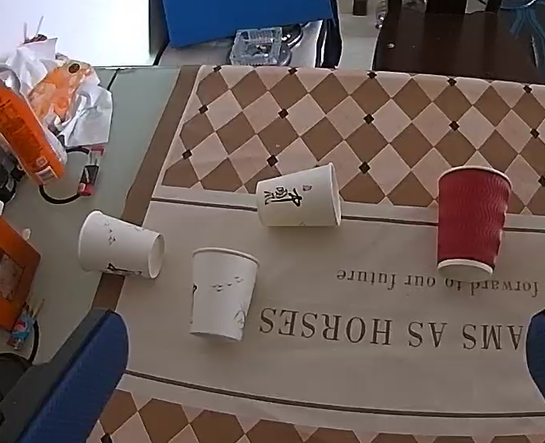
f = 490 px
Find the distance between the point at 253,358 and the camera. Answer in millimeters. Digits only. 512
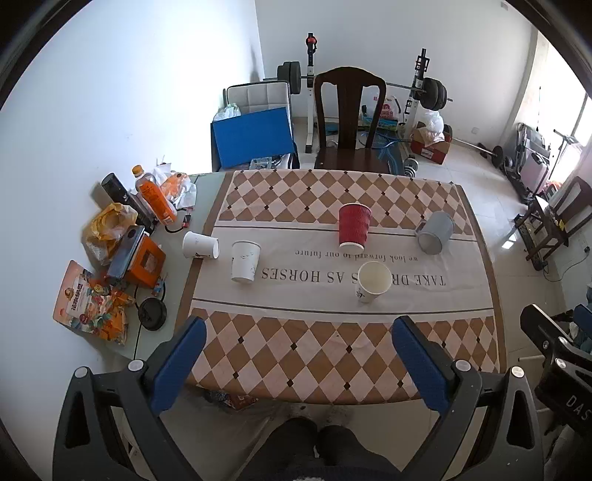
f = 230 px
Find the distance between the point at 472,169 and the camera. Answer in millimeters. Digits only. 1854
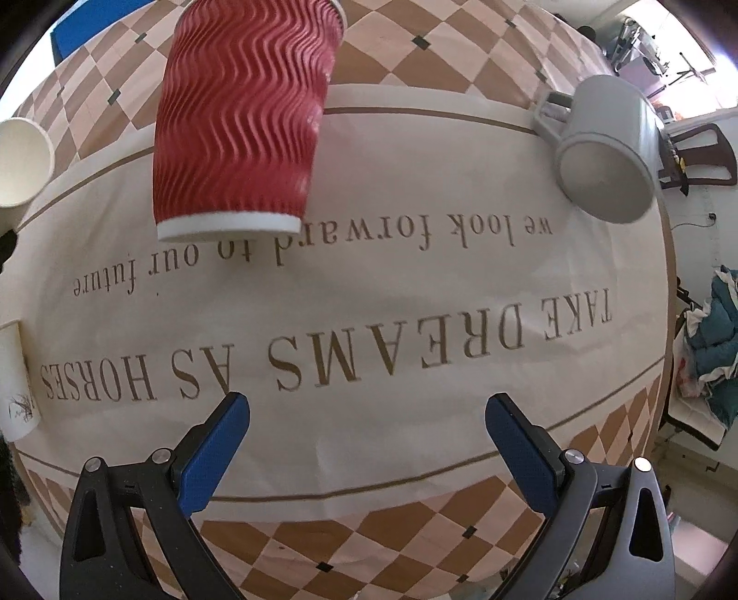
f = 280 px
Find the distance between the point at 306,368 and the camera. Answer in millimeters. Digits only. 143
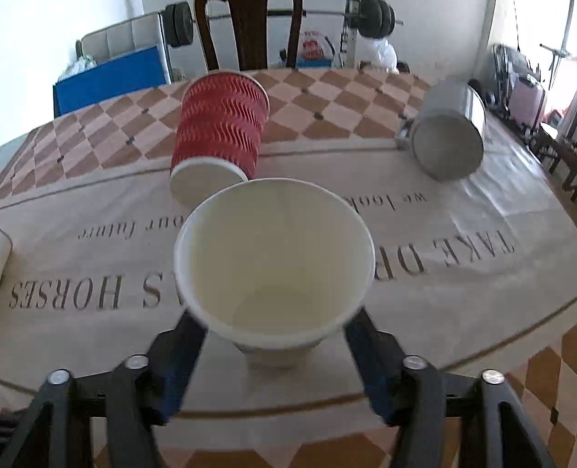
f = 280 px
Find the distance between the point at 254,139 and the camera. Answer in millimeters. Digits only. 218
